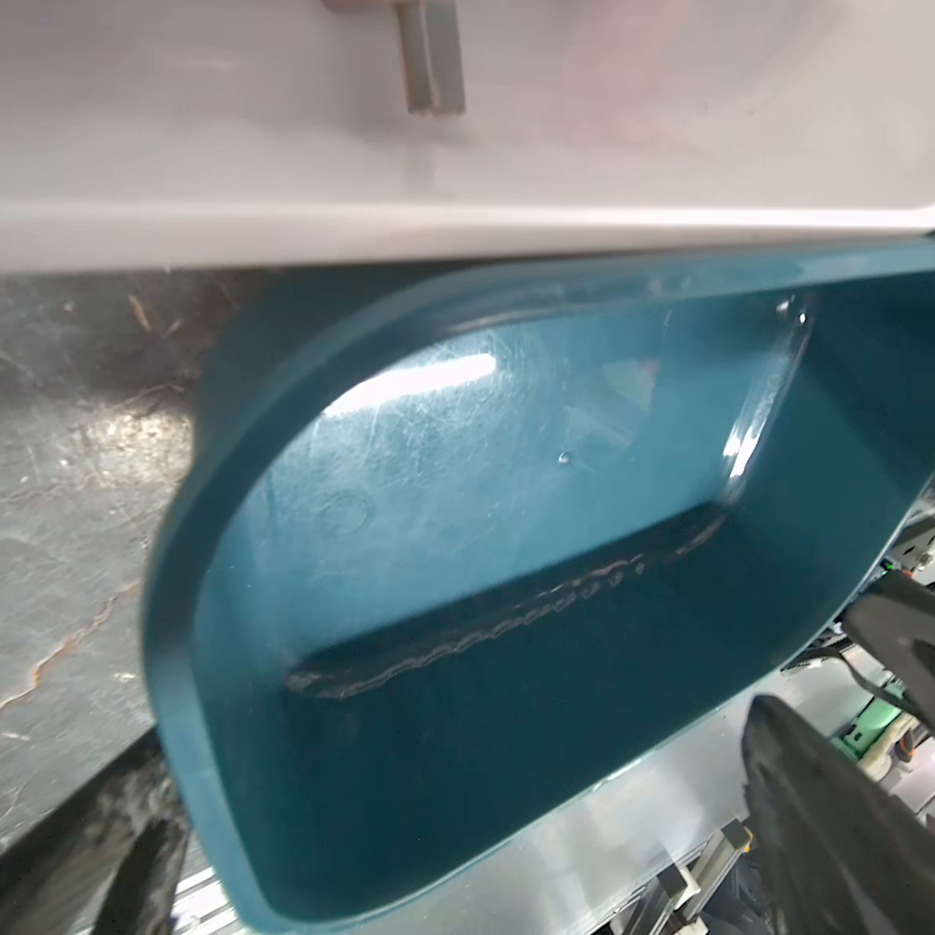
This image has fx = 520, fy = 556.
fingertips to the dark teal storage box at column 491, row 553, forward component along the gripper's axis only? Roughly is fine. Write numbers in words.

ninety-eight millimetres

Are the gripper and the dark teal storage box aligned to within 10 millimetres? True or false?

false

